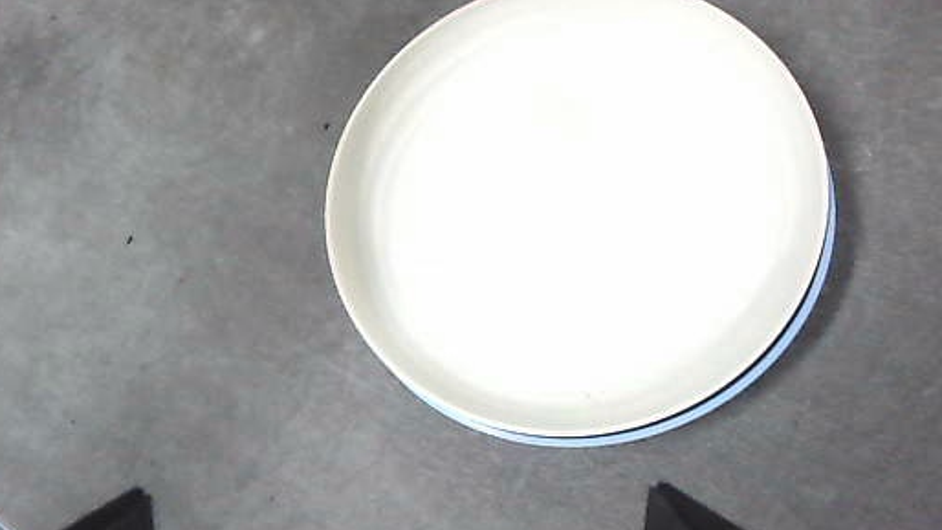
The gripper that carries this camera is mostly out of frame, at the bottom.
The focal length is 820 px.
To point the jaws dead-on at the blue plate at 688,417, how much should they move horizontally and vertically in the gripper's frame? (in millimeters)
The sideways and vertical offset from the gripper's axis to the blue plate at 688,417 is 109 mm to the right and 78 mm down.

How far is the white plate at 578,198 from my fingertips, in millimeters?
Something like 272 mm.

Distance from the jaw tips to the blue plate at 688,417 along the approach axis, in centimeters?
Estimated 17.4 cm.

